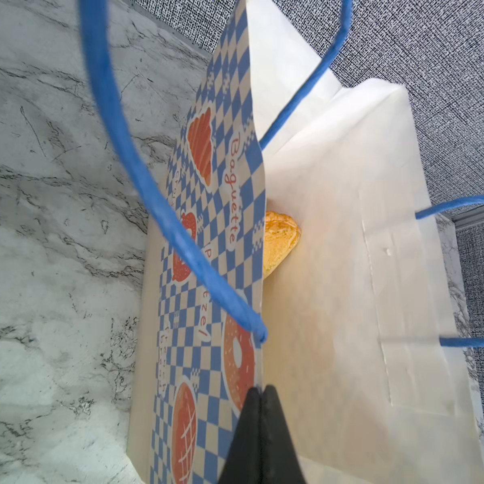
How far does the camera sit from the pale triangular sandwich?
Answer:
0.273 meters.
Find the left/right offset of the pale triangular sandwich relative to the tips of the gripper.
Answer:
0.032 meters to the right.
